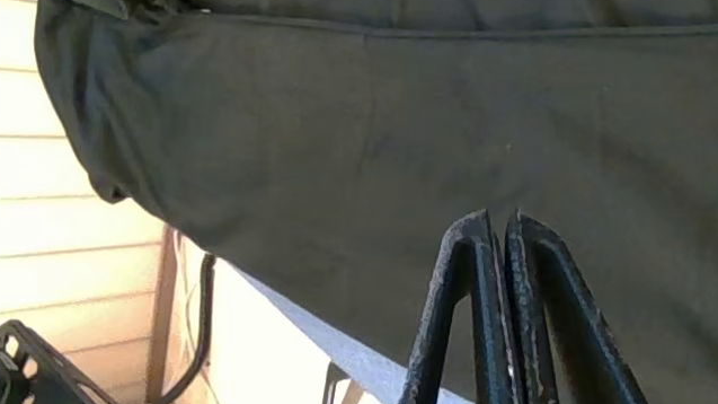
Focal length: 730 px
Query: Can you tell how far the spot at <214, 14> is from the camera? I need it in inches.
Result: Roughly 17.0 inches
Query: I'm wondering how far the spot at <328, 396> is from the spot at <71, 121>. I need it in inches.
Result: Roughly 19.9 inches
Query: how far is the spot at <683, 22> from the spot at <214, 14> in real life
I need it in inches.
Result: Roughly 10.9 inches
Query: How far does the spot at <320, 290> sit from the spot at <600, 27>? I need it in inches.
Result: Roughly 7.9 inches
